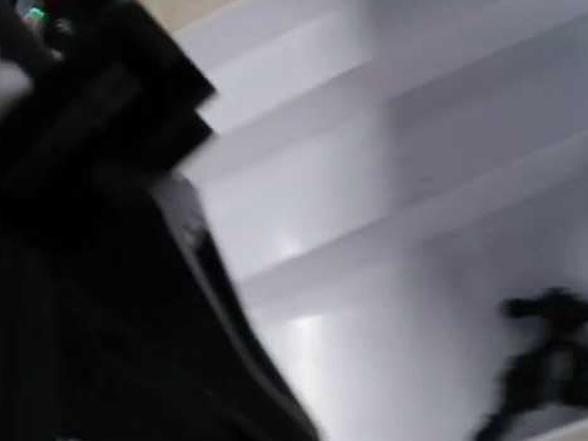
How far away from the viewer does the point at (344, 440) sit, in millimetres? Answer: 258 mm
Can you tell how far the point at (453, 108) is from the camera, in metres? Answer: 0.301 m
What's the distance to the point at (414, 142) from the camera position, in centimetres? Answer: 30.2 cm
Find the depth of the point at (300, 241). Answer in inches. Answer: 12.1 in
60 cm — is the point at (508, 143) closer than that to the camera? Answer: yes
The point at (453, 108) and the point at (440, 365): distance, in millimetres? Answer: 124 mm
